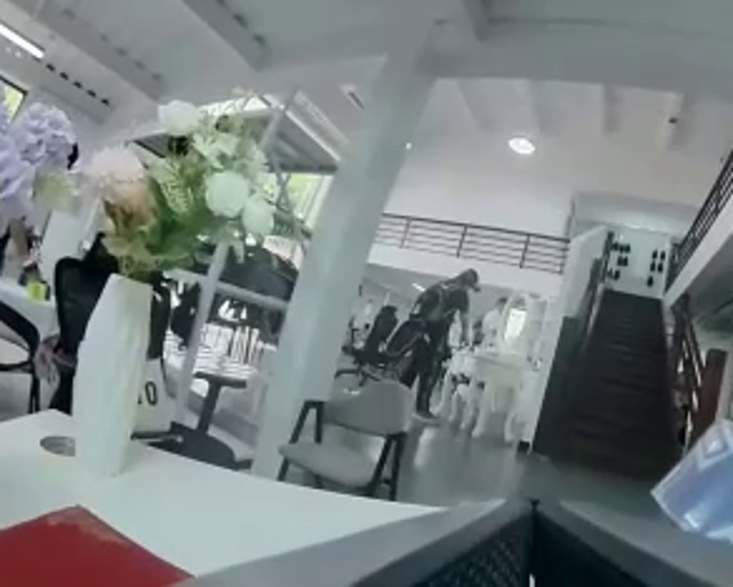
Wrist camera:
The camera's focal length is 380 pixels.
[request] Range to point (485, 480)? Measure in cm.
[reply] 219.6 centimetres
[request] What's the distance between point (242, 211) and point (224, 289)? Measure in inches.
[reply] 60.2 inches
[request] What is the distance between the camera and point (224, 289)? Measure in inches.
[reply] 71.5 inches
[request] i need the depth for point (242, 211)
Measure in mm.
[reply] 380 millimetres
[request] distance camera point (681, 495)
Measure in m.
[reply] 0.097 metres
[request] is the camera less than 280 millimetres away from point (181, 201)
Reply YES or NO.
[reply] NO
